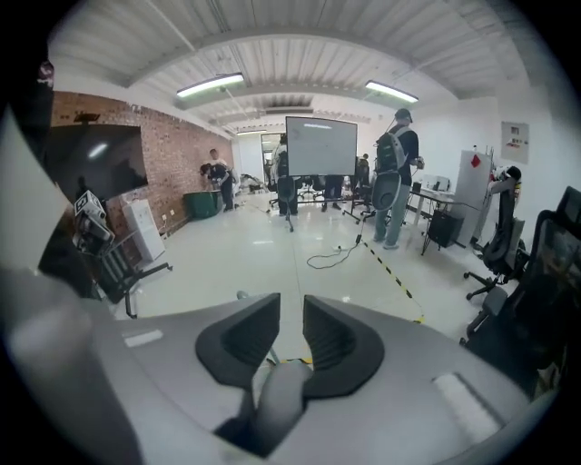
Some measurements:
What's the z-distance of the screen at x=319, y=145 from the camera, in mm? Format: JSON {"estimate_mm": 1955}
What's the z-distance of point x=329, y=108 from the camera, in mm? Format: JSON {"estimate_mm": 3695}
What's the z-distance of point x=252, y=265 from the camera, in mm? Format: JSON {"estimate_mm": 1476}
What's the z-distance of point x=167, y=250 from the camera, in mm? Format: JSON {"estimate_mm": 1762}
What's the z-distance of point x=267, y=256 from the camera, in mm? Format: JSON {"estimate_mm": 1623}
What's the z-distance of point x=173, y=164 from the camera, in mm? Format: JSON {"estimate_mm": 2270}
